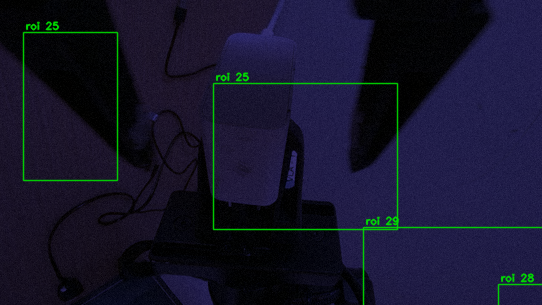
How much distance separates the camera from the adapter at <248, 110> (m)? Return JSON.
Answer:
{"value_m": 0.104}
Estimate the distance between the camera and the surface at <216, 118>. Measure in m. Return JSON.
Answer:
{"value_m": 0.101}
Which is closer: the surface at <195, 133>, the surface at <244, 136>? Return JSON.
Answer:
{"value": "surface at <244, 136>"}
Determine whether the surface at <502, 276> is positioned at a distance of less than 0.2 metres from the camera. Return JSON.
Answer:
{"value": false}
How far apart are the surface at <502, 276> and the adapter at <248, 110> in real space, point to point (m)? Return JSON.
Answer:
{"value_m": 0.443}
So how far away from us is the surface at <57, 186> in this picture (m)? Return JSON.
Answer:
{"value_m": 0.388}
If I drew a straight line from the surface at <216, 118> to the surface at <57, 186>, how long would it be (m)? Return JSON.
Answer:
{"value_m": 0.386}
